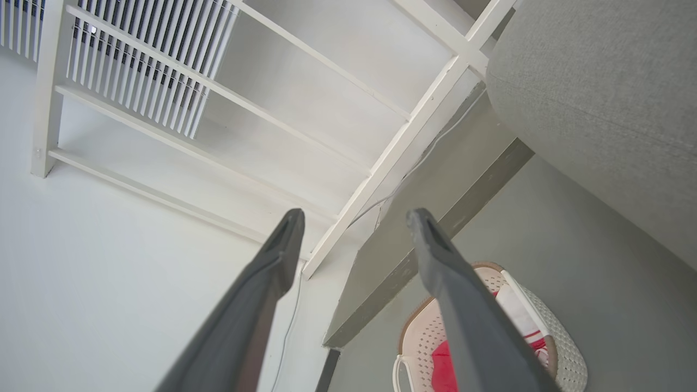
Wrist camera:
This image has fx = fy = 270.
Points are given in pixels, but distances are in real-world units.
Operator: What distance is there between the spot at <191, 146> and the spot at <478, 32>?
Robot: That's roughly 786 mm.
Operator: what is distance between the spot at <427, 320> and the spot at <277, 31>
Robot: The distance is about 712 mm.
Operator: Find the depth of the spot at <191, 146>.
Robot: About 723 mm from the camera.
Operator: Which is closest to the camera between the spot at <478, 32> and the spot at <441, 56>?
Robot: That's the spot at <478, 32>.
